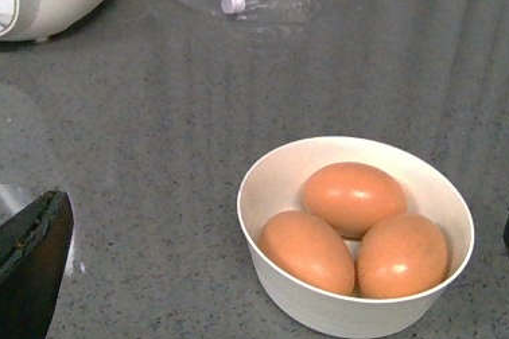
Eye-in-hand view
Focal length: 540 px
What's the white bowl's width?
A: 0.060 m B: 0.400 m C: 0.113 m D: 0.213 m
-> C
